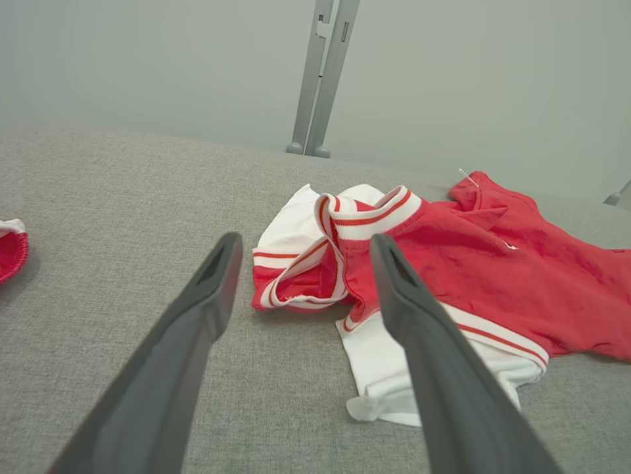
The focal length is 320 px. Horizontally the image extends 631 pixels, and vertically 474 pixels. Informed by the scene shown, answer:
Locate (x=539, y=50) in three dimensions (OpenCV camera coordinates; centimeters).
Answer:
(47.5, -39.5, 67.7)

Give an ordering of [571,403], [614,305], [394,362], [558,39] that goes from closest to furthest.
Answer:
[394,362] → [571,403] → [614,305] → [558,39]

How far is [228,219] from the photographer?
0.283 m

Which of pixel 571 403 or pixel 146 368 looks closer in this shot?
pixel 146 368

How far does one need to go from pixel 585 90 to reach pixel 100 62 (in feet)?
3.483

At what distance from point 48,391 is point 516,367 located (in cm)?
27.7

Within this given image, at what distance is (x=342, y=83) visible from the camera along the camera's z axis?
26.48 inches

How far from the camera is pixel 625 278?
314 mm

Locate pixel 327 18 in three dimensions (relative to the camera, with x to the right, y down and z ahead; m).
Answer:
(0.023, -0.413, 0.591)

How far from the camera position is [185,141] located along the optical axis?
40.0 centimetres

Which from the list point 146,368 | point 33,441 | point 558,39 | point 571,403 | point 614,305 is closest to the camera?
point 146,368

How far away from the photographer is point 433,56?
2.159 feet

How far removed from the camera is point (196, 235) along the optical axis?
0.854ft

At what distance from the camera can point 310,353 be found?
0.683 ft

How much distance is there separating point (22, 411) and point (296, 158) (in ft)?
1.159

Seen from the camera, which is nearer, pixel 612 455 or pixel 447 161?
pixel 612 455

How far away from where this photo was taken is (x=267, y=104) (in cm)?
68.0

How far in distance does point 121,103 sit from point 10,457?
680 millimetres

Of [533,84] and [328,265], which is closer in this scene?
[328,265]

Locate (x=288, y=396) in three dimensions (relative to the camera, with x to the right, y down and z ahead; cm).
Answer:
(-1.6, 9.2, 18.7)

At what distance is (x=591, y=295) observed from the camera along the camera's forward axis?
0.895ft

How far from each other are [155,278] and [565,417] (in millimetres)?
293
